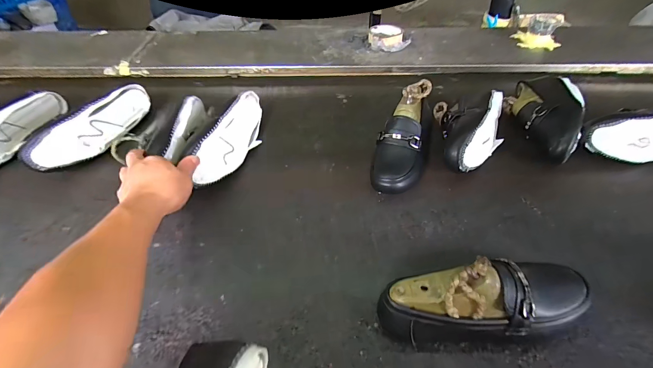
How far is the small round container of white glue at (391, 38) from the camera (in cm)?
81.0
